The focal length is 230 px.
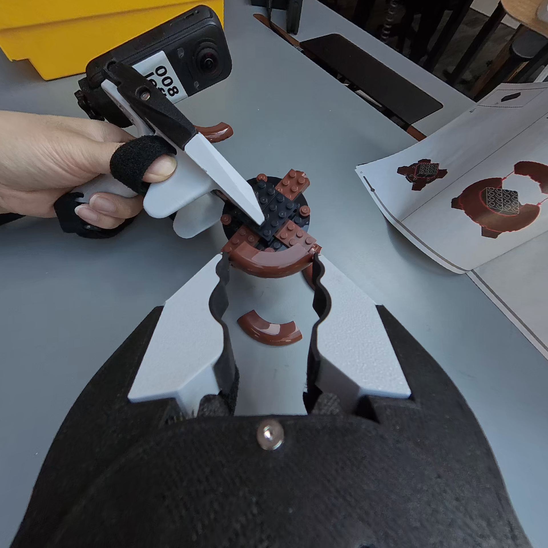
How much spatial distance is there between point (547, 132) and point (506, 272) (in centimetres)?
11.5

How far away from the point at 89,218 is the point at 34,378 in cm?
11.9

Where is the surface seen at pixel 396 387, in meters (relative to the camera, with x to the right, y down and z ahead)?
(0.033, 0.031, 0.063)

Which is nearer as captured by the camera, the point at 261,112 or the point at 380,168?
the point at 380,168

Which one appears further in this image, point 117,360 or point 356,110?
point 356,110

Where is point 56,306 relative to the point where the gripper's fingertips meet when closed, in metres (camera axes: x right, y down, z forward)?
(-0.172, 0.039, 0.030)

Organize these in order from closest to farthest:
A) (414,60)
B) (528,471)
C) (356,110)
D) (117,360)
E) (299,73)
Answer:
(117,360), (528,471), (356,110), (299,73), (414,60)

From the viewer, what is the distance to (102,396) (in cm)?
6.1

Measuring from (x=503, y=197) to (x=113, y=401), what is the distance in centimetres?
27.7

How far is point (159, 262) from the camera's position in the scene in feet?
0.68

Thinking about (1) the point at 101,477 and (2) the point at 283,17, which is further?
(2) the point at 283,17

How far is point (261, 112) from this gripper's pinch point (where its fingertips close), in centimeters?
26.4

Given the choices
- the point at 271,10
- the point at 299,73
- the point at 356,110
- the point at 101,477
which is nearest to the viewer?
the point at 101,477

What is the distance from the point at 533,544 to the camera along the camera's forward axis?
0.15 metres

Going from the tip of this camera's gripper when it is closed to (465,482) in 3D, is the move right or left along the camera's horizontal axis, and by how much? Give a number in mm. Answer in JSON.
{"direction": "right", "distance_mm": 40}

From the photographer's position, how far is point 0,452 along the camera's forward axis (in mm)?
144

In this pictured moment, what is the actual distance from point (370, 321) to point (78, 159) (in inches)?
7.31

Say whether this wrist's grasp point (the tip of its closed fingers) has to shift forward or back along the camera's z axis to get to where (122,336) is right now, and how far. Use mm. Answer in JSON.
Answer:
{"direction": "forward", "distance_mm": 27}

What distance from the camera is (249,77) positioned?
345 millimetres

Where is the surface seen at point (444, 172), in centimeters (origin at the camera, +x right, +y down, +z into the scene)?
(17.8, -10.5, 23.9)

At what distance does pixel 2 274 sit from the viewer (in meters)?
0.19

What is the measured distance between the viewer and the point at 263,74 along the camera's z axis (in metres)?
0.35

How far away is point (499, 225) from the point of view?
191mm

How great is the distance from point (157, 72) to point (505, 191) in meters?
0.29

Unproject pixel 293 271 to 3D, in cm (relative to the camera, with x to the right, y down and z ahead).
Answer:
(1.2, -0.2, 14.7)

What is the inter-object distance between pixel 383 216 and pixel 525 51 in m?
1.14

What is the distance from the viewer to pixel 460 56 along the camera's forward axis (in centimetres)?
218.3
